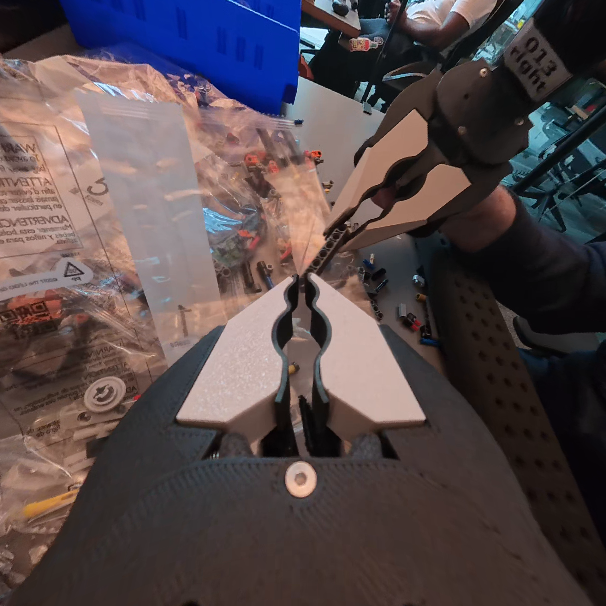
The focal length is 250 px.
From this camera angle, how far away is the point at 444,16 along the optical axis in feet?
4.603

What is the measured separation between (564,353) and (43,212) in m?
0.733

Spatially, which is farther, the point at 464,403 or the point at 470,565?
the point at 464,403

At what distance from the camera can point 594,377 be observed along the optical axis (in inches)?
12.87

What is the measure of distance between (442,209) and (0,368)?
28.1 cm

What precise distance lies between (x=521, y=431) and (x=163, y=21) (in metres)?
0.574

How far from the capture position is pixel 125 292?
0.164 meters

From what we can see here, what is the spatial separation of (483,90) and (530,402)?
0.262m

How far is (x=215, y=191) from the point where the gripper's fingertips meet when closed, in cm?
15.0

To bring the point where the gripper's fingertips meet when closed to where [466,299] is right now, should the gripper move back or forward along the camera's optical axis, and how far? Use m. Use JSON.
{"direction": "forward", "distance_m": 0.131}

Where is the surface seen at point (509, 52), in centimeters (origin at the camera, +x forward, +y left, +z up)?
(16.0, -13.0, 15.8)

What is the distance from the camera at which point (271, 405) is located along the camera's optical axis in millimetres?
69

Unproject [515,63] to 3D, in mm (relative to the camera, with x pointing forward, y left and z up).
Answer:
(162, -135, 152)

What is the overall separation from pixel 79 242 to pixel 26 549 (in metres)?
0.160

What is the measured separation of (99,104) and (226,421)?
13.4 centimetres

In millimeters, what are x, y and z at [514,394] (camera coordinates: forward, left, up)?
(235, -195, -84)

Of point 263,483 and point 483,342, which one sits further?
point 483,342

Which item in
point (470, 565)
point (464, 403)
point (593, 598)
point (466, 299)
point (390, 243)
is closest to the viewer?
point (470, 565)

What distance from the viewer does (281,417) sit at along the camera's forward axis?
0.076 meters

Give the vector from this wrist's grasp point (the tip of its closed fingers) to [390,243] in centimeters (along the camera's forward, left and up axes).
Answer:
(17.7, -11.3, 6.1)

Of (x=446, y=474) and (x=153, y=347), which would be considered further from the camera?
(x=153, y=347)

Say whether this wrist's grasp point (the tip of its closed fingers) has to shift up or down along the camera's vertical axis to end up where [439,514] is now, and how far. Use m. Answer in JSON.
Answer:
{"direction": "down", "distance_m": 0.053}

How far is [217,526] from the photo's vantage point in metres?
0.043

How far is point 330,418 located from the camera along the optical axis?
7.1cm

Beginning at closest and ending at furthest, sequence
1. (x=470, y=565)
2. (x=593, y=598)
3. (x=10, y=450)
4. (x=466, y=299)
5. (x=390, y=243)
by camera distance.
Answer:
(x=470, y=565)
(x=10, y=450)
(x=593, y=598)
(x=466, y=299)
(x=390, y=243)

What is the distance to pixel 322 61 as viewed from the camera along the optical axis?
67.40 inches

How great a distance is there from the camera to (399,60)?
1.472 meters
